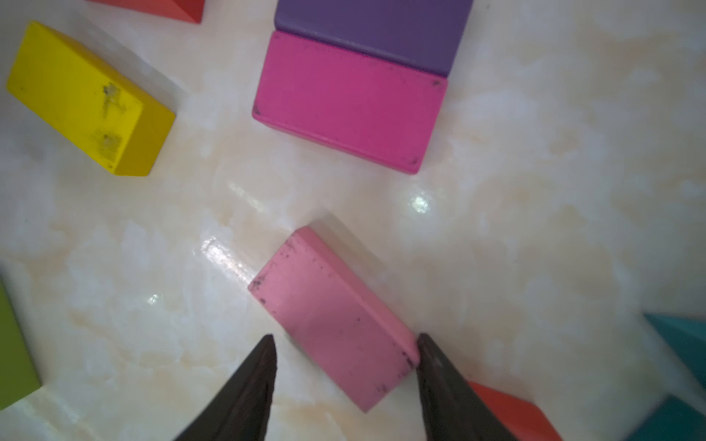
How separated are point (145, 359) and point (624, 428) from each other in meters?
0.198

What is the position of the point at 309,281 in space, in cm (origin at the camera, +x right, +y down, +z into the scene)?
(-1.2, 2.2, 8.3)

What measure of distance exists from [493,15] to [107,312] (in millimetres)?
202

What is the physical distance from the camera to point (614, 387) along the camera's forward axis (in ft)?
0.292

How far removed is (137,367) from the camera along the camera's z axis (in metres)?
0.119

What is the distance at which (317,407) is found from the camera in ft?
0.350

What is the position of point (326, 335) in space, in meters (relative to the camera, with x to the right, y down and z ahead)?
(-0.006, 0.039, 0.084)

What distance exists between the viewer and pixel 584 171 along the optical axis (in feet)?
0.280

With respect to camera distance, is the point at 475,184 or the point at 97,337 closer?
the point at 475,184

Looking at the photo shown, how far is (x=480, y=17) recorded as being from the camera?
0.283 feet

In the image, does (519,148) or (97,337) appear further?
(97,337)

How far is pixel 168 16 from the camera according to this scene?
0.332ft

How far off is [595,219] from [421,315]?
6.8 cm

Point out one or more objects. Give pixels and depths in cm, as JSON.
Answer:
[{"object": "pale pink painted rectangular block", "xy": [328, 316], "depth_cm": 8.3}]

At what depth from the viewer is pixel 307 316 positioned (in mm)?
84

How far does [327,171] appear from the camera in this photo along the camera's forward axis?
0.098 meters

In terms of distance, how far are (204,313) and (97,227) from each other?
65 millimetres

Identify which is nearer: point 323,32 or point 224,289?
point 323,32
